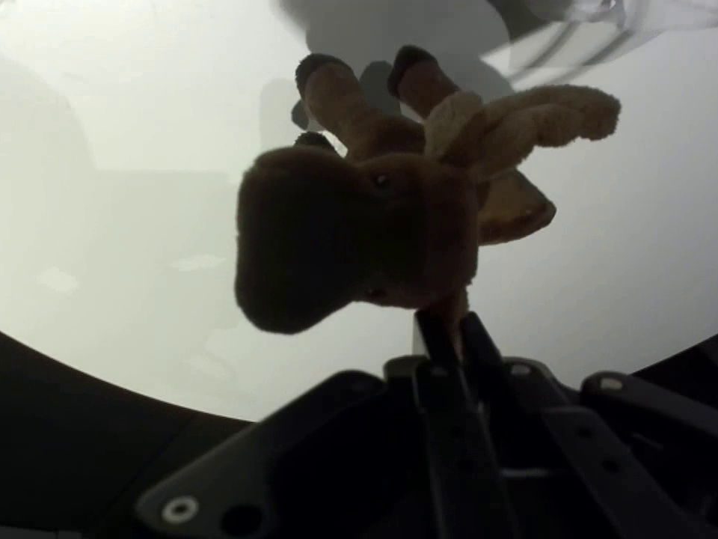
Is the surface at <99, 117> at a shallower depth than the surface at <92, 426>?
Yes
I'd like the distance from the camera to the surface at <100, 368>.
0.473 meters
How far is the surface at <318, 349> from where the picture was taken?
0.518 meters
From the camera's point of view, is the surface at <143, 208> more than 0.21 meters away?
Yes
